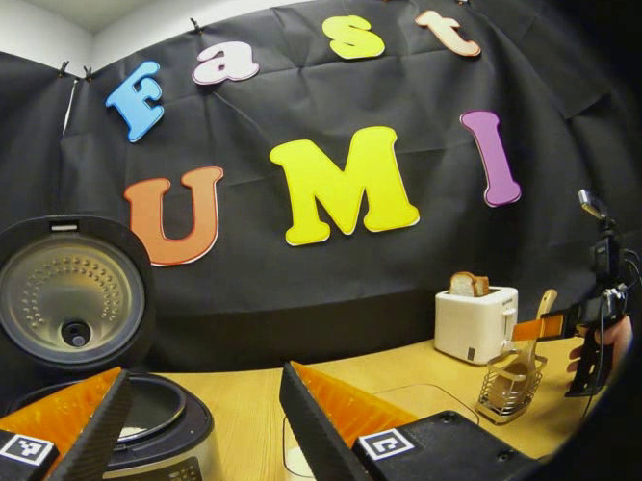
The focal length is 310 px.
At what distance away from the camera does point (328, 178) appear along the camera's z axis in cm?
70.7

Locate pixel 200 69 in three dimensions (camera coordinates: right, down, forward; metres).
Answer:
(-0.316, -0.608, 0.756)

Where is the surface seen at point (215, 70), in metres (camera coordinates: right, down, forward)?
(-0.268, -0.588, 0.753)

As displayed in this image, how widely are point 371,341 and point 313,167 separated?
0.485m

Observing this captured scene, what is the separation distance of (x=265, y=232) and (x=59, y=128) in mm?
851

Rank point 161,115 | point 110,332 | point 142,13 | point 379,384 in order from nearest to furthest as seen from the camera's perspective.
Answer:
point 110,332, point 379,384, point 161,115, point 142,13

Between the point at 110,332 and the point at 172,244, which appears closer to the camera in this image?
the point at 110,332

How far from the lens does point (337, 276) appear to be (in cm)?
69.6

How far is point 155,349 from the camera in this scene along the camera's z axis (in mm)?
666

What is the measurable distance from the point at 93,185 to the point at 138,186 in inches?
6.28

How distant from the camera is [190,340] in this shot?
0.673 meters

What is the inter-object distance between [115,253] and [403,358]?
2.098ft

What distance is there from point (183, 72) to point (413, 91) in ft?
2.271

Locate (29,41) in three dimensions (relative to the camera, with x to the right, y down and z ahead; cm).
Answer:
(-131.6, -124.5, 68.7)

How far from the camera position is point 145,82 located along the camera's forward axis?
2.474 feet

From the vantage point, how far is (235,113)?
743mm

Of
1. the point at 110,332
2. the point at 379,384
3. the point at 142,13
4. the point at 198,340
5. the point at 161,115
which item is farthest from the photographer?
the point at 142,13

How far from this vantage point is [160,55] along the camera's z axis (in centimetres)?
77.0

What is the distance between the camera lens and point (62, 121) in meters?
0.708

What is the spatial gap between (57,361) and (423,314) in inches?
29.19

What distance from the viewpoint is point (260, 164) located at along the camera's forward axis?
72.5 centimetres

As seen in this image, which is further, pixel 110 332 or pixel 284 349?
pixel 284 349

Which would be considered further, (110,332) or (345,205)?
(345,205)
